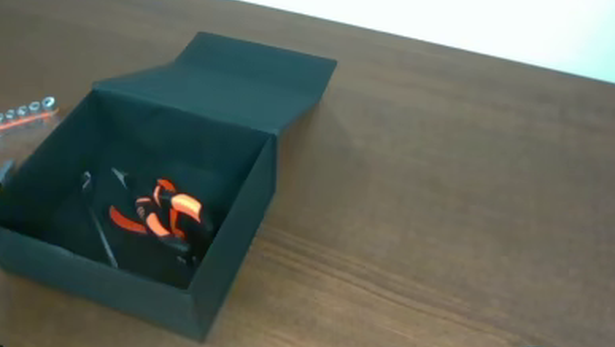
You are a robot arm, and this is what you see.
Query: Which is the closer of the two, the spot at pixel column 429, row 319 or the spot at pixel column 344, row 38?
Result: spot at pixel column 429, row 319
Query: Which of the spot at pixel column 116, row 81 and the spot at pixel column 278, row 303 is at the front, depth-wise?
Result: spot at pixel column 278, row 303
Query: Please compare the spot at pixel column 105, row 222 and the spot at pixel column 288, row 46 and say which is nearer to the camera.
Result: spot at pixel column 105, row 222
